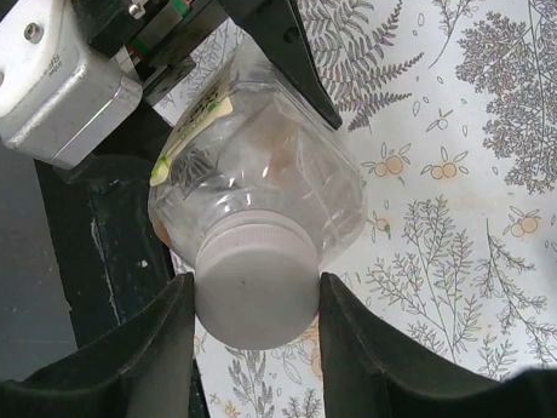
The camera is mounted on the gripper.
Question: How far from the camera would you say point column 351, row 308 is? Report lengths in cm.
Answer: approx. 11.0 cm

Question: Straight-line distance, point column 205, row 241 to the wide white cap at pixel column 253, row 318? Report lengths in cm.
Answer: approx. 2.7 cm

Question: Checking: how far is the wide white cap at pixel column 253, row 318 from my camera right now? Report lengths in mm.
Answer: approx. 141 mm

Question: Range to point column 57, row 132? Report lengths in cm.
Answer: approx. 14.3 cm

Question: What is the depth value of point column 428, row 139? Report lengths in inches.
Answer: approx. 13.0 in

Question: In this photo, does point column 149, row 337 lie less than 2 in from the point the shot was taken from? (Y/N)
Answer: N

